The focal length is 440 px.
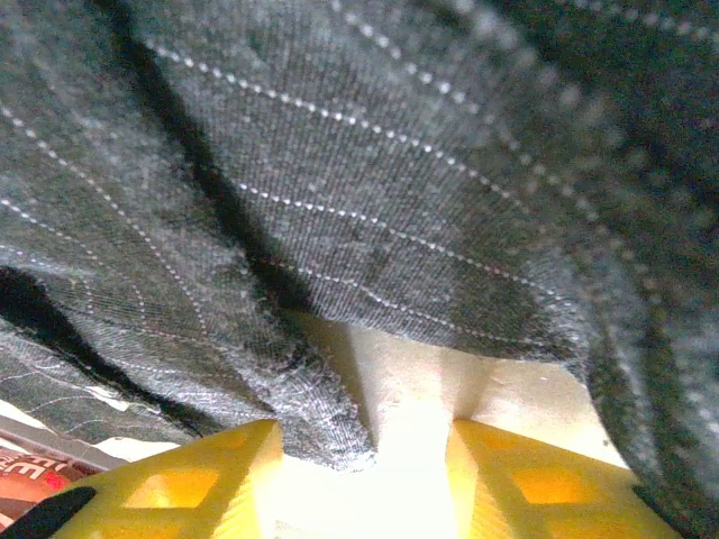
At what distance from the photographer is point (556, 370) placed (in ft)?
0.247

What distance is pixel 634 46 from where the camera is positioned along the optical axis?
37mm

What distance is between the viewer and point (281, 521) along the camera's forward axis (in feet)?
0.471

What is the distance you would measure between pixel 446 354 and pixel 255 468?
3.8 centimetres

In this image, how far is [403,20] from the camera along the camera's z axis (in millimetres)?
37

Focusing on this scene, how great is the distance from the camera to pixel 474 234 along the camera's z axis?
5.2 cm

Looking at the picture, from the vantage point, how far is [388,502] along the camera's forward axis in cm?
11.9

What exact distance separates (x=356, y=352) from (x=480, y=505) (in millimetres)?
33

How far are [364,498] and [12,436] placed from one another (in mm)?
113

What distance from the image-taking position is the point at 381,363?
8.4 centimetres

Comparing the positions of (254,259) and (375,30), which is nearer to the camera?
(375,30)

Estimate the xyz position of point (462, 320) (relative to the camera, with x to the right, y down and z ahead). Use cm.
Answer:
(1.5, 0.7, 6.3)

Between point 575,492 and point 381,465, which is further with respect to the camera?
point 381,465

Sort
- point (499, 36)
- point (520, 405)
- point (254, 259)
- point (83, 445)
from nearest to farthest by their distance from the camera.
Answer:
point (499, 36)
point (254, 259)
point (520, 405)
point (83, 445)

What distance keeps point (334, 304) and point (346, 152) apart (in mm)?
26

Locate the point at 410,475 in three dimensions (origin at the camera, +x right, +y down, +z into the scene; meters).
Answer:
(0.012, 0.049, 0.107)

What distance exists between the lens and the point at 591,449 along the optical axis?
8.7 cm

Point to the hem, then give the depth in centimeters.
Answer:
(326, 427), 8.7 centimeters
